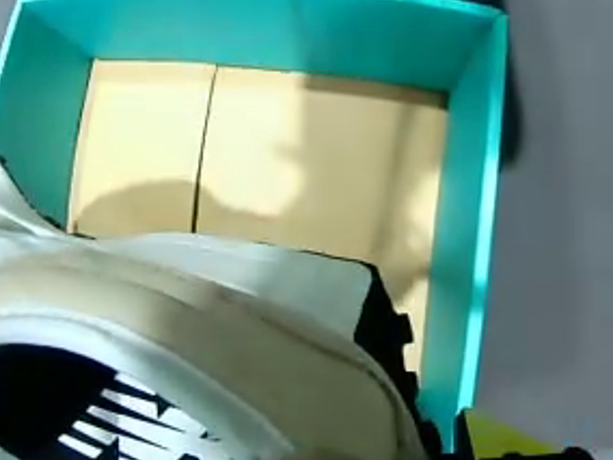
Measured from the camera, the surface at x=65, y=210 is 41.2 centimetres away.
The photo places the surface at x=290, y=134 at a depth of 39.1 centimetres.
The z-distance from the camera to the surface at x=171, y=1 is 28.7 centimetres.
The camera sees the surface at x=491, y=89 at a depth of 24.9 centimetres.
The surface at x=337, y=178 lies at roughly 38.8 centimetres from the camera.
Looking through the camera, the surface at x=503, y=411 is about 38.0 centimetres away.
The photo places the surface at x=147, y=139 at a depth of 40.4 centimetres.
